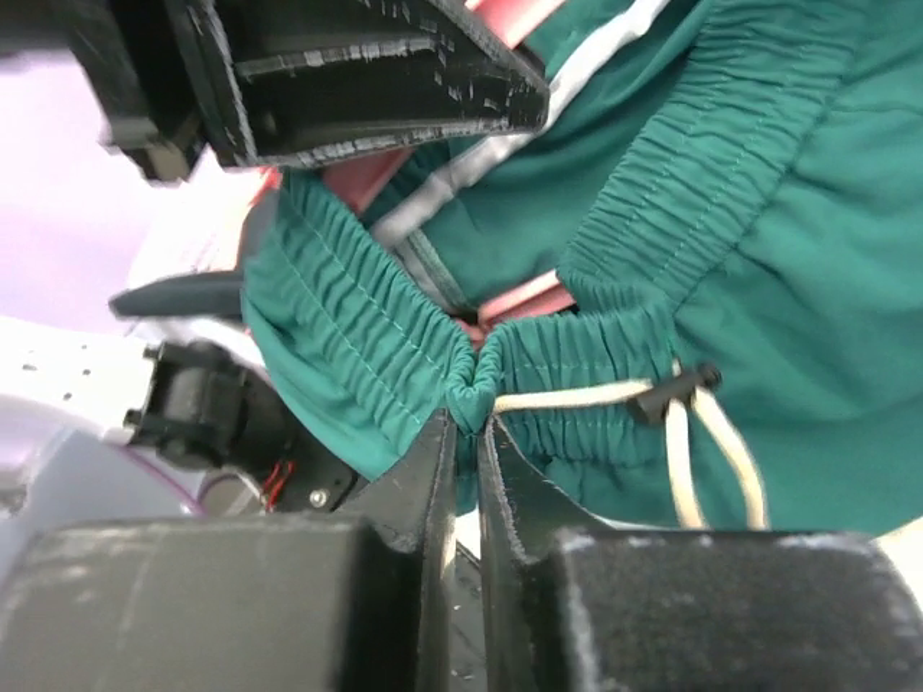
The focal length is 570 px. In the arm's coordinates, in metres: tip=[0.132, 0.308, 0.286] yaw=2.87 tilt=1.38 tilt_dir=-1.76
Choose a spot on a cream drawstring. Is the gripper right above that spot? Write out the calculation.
Cream drawstring: pixel (606, 392)
Going straight down, the gripper lands at: (467, 423)
Offset right in the image ~ 0.033 m
Offset up in the image ~ 0.013 m
Image right, in the arm's axes = (cos(yaw), sin(yaw)) = (cos(2.87), sin(2.87)) = (-0.963, 0.268)
Image up, in the arm's axes = (-sin(yaw), cos(yaw)) = (-0.268, -0.963)
Move = offset right * image right + offset up * image up = 0.033 * (-0.963, 0.268) + 0.013 * (-0.268, -0.963) = (-0.035, -0.004) m
Target = tip + move = (0.132, 0.308) + (-0.035, -0.004) = (0.097, 0.304) m
Length of the move = sqrt((-0.035)**2 + (-0.004)**2) = 0.035 m
Lined up (within 0.02 m)? 0.035 >= 0.02, so no
